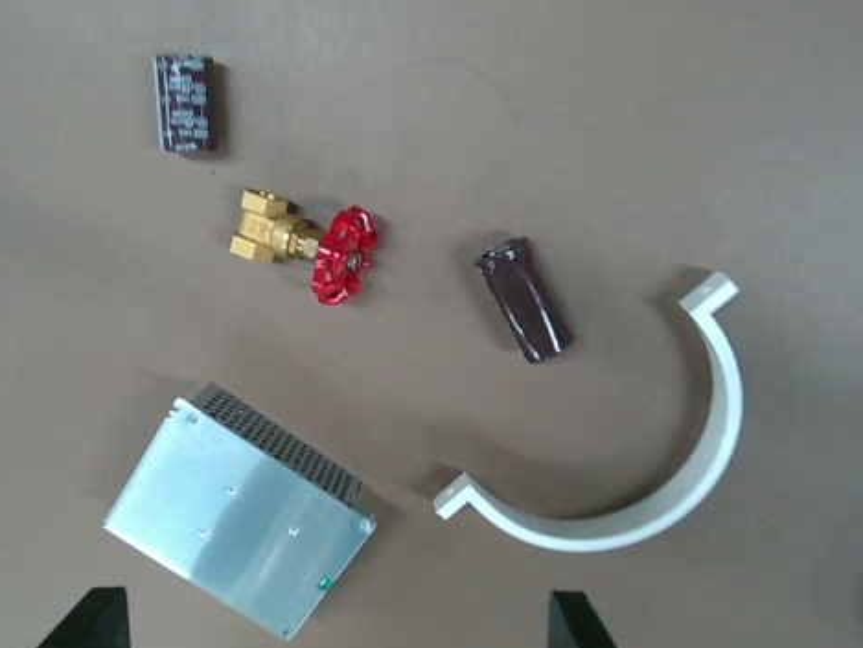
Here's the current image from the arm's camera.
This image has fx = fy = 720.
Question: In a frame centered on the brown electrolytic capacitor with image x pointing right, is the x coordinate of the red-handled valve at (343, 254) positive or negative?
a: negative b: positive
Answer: a

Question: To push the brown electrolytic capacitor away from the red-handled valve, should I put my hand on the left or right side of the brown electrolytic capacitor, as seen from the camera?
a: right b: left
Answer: b

